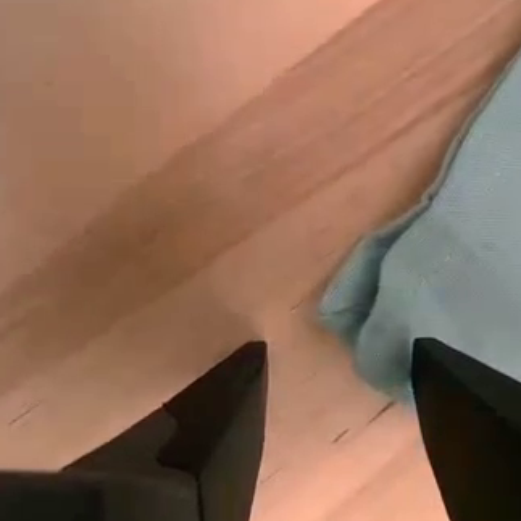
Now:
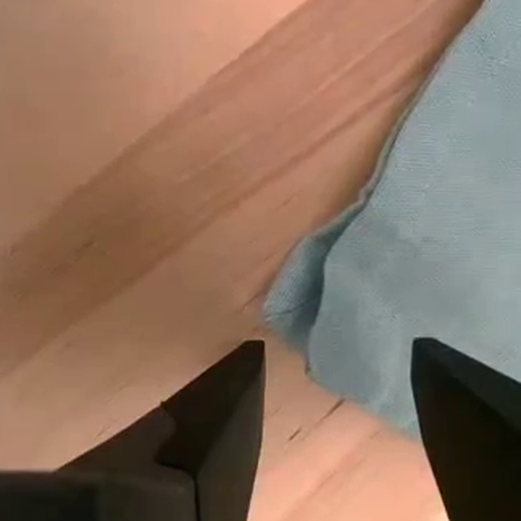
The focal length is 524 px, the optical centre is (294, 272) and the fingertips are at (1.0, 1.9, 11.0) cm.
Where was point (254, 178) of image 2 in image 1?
[320, 173]
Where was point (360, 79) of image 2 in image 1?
[432, 78]
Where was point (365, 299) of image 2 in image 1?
[419, 302]
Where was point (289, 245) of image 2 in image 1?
[349, 245]
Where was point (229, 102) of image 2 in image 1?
[298, 98]
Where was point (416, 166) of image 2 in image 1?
[481, 171]
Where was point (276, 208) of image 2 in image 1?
[339, 207]
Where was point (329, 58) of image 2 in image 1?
[402, 56]
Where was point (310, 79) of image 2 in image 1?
[382, 76]
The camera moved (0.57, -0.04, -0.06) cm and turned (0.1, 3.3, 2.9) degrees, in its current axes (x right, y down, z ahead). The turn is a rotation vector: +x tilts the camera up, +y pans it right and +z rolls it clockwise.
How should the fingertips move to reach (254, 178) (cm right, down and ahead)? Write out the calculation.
Same point in image 1: (320, 173)
Lens distortion: small
With the camera's turn undone = (320, 173) rotated by (-0.1, -3.3, -2.9) degrees = (285, 174)
Parallax in x = 285 - 254 = 31 px
Pixels from centre = 285 - 294 = -9 px
Depth = (focal length · move right - pixels from centre · move ahead) / parallax = (524 · 0.57 - (-9) · (-0.06)) / 31 = (298.68 - 0.54) / 31 = 298.14 / 31 = 9.6 cm
Right of the camera = (x - centre x) · depth / focal length = (254 - 294) · 9.6 / 524 = -0.7 cm
Down from the camera = (y - centre y) · depth / focal length = (178 - 272) · 9.6 / 524 = -1.7 cm
From the fingertips = (right, down, depth) - fingertips = (-0.7, -1.7, 9.6) - (1.0, 1.9, 11.0) = (-1.7, -3.6, -1.4) cm
Between the fingers? no
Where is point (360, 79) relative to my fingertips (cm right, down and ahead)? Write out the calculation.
Same point in image 1: (432, 78)
Lens distortion: small
With the camera's turn undone = (432, 78) rotated by (-0.1, -3.3, -2.9) degrees = (390, 76)
Parallax in x = 390 - 360 = 30 px
Pixels from centre = 390 - 294 = 96 px
Depth = (focal length · move right - pixels from centre · move ahead) / parallax = (524 · 0.57 - 96 · (-0.06)) / 30 = (298.68 - (-5.76)) / 30 = 304.44 / 30 = 10.1 cm
Right of the camera = (x - centre x) · depth / focal length = (360 - 294) · 10.1 / 524 = 1.3 cm
Down from the camera = (y - centre y) · depth / focal length = (79 - 272) · 10.1 / 524 = -3.7 cm
From the fingertips = (right, down, depth) - fingertips = (1.3, -3.7, 10.1) - (1.0, 1.9, 11.0) = (0.3, -5.6, -0.9) cm
Between the fingers? no
